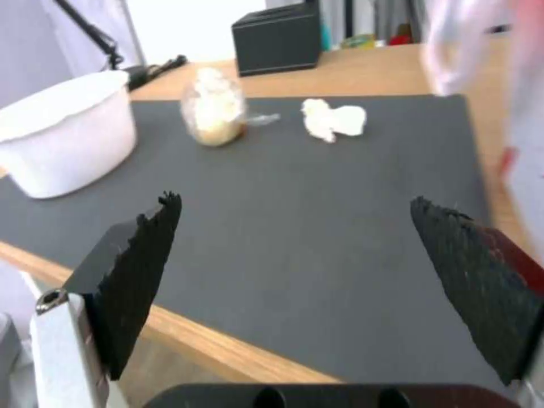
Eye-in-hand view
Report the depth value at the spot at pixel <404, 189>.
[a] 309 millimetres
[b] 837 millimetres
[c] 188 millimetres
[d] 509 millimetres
[a] 309 millimetres

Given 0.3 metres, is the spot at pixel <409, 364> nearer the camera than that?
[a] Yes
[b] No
[a] Yes

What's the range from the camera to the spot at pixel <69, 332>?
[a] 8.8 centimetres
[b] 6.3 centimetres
[b] 6.3 centimetres

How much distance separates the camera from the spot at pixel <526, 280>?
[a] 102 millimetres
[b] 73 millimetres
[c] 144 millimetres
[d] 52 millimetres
[b] 73 millimetres

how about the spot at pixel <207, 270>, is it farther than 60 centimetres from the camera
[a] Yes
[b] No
[b] No

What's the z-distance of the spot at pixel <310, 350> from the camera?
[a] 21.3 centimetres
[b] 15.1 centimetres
[a] 21.3 centimetres

